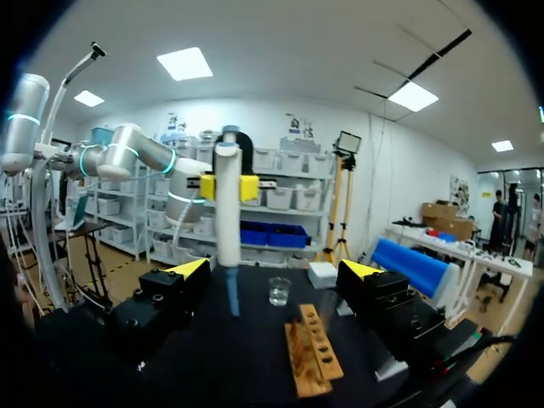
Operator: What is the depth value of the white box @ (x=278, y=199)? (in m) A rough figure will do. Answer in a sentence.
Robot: Relative to the camera, the white box @ (x=278, y=199) sits at a depth of 1.9 metres.
